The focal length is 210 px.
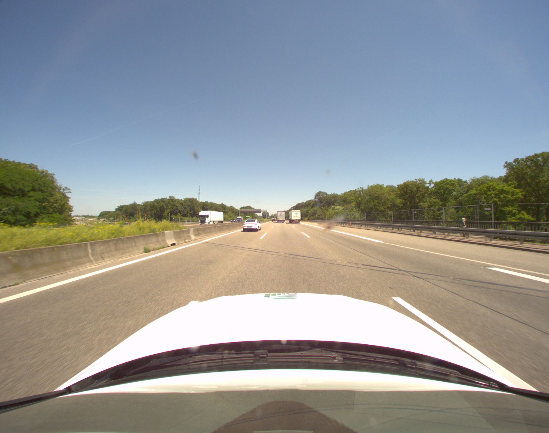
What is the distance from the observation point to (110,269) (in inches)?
270

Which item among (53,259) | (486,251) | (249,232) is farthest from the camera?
(249,232)

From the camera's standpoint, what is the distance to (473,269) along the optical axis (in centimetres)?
587

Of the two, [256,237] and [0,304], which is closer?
[0,304]

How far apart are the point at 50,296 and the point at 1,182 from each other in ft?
117

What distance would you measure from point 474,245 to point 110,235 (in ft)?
57.4

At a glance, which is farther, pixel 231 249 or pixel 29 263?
pixel 231 249

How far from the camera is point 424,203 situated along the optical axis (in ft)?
245

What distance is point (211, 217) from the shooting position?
5933 cm

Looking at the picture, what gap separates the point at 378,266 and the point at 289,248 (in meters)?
4.97

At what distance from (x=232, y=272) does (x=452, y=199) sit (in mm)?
99252

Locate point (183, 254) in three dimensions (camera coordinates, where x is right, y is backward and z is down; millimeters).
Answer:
(-4392, -9530, 1792)

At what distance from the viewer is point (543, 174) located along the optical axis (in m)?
50.2

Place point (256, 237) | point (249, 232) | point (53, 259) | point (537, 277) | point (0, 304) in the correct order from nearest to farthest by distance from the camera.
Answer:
point (0, 304), point (537, 277), point (53, 259), point (256, 237), point (249, 232)

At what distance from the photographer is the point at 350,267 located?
6370 mm

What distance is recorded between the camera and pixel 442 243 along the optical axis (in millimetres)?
11870

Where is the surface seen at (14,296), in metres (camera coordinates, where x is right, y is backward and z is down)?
(-5.80, -4.51, 1.76)

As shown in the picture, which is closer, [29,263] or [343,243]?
[29,263]

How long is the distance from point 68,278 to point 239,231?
69.3ft

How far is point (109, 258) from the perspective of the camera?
790 cm

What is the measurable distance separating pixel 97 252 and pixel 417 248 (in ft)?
44.5

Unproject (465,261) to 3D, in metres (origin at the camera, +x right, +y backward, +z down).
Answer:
(6.33, -6.95, 1.53)

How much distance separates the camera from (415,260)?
7280 millimetres
